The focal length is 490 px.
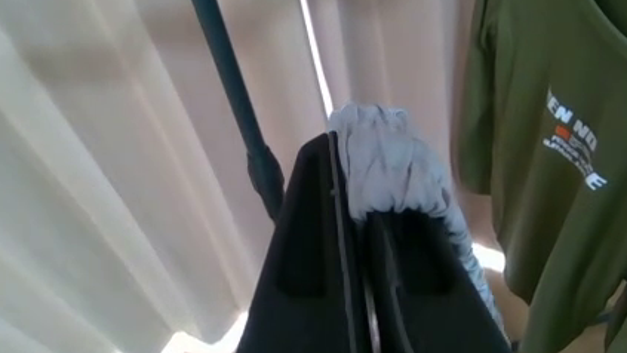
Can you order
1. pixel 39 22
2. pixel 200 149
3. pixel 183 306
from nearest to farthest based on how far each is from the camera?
pixel 39 22 < pixel 200 149 < pixel 183 306

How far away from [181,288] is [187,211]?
22.7 centimetres

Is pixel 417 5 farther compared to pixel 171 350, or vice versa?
pixel 171 350

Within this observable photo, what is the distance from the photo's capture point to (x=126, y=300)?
96.0cm

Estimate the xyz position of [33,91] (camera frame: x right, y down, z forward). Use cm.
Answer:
(-36.0, -11.0, 61.2)

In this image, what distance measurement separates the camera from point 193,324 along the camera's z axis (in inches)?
41.29

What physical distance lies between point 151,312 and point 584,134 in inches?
34.25

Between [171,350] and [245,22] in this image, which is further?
[171,350]

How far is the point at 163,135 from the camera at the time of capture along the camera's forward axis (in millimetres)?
691

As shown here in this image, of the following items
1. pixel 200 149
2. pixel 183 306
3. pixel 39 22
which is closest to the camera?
pixel 39 22

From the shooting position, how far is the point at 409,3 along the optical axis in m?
0.616

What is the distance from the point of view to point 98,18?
22.08 inches

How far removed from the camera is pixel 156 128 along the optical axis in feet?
2.236

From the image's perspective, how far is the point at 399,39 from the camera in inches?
25.53

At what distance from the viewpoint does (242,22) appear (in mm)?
596

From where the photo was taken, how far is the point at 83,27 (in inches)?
22.27

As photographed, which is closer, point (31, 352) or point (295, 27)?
point (295, 27)

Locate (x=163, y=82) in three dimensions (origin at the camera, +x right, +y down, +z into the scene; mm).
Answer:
(-197, -125, 633)

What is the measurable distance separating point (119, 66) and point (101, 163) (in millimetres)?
174

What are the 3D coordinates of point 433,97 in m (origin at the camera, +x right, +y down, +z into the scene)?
(0.184, -0.122, 0.736)

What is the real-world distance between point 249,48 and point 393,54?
0.197 m

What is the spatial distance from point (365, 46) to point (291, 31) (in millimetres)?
104

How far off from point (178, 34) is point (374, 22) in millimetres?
249
